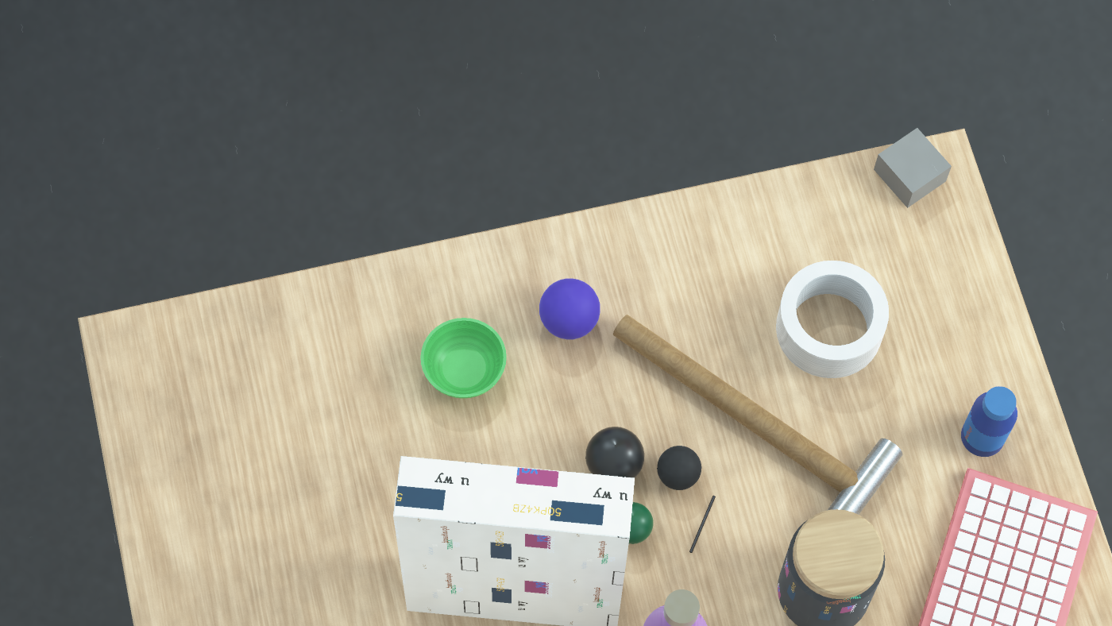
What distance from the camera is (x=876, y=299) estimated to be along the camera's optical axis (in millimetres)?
2403

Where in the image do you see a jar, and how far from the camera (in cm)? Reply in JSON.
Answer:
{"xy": [831, 569], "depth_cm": 221.3}

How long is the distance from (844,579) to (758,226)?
431 millimetres

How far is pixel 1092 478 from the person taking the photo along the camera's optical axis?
10.866ft

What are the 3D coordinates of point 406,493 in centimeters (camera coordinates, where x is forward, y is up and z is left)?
(206.8, -15.2, 12.6)

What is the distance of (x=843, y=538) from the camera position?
7.299ft

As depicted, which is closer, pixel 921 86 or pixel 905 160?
pixel 905 160

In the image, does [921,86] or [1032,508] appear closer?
[1032,508]

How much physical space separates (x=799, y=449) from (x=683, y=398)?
0.128 meters

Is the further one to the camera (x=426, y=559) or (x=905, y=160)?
(x=905, y=160)

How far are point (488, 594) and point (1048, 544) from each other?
1.772 feet

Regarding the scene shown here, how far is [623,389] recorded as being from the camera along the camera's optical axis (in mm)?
2413

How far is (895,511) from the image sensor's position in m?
2.367

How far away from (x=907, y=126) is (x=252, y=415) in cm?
142.7

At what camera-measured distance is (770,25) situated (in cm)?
358.1

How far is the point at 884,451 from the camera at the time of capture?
93.04 inches

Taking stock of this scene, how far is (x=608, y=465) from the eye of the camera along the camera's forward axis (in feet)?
7.639

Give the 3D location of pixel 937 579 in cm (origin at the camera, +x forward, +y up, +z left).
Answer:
(232.6, -25.3, -36.2)

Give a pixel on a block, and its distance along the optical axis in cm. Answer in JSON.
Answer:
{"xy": [912, 168], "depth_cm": 247.5}
